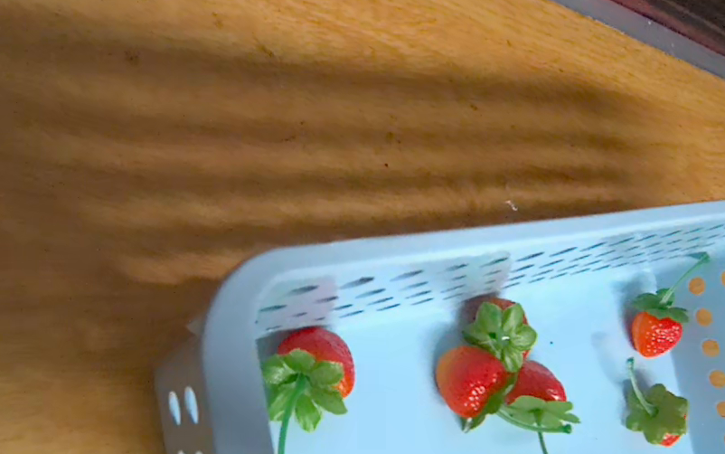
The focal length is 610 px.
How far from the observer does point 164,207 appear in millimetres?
192

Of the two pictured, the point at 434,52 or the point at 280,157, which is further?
the point at 434,52

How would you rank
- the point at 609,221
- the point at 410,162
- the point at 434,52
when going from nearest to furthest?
the point at 609,221
the point at 410,162
the point at 434,52

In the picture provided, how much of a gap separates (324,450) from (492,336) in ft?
0.26

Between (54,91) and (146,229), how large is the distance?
0.05 metres

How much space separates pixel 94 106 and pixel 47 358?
74 mm

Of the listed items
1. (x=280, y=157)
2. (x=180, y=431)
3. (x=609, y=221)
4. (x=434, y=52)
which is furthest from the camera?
(x=434, y=52)

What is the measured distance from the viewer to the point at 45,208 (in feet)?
0.56

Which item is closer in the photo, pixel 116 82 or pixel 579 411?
pixel 116 82

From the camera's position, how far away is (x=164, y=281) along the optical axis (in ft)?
0.61

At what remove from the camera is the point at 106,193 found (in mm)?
182

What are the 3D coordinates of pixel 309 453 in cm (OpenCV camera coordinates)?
(-1.8, 7.2, 19.4)

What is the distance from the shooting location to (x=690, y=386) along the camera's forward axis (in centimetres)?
32.6

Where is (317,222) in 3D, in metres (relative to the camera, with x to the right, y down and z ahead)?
(-0.017, 0.000, 0.226)

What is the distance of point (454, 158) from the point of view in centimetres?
27.9

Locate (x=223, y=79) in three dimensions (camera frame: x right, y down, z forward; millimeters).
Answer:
(-50, -47, 219)

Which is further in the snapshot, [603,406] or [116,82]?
[603,406]

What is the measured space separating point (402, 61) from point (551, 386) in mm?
141

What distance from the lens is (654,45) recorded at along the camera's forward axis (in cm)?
42.8

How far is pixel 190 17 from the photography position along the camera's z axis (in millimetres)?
218

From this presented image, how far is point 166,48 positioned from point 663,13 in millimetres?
352

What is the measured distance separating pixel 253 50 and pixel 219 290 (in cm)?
14.3

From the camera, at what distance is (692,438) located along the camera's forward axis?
326 millimetres
